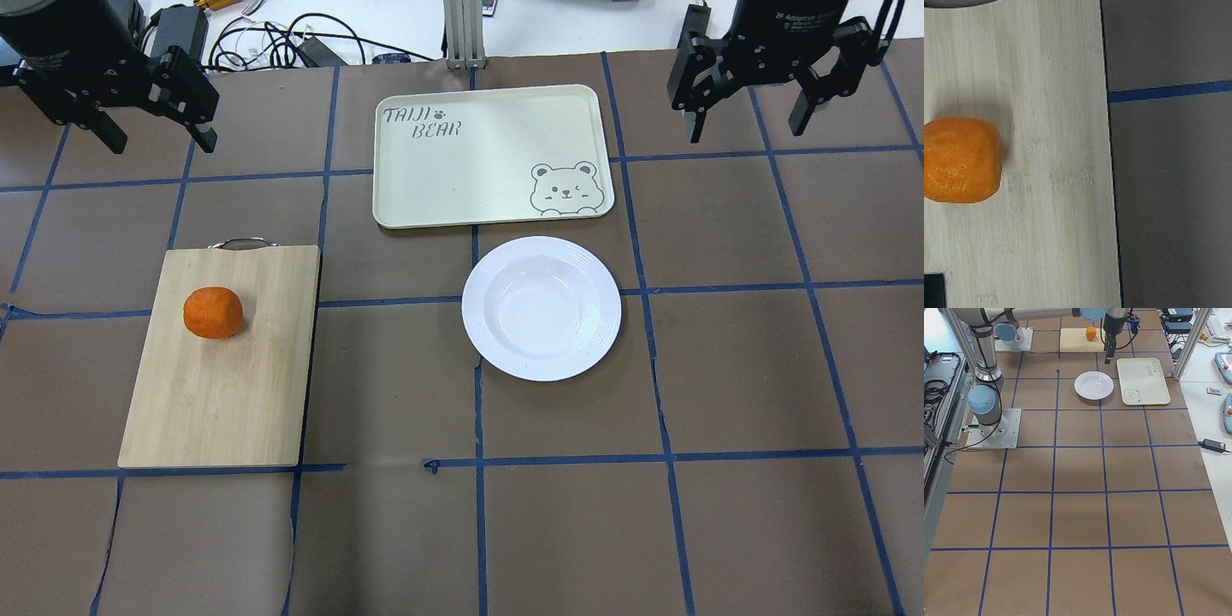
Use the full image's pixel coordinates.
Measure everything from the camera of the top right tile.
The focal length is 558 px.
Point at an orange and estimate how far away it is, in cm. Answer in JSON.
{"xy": [957, 160], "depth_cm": 42.1}
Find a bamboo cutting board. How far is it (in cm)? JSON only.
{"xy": [1034, 274], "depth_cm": 50.5}
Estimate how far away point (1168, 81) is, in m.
0.50
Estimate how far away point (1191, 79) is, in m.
0.50
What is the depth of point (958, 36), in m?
0.47
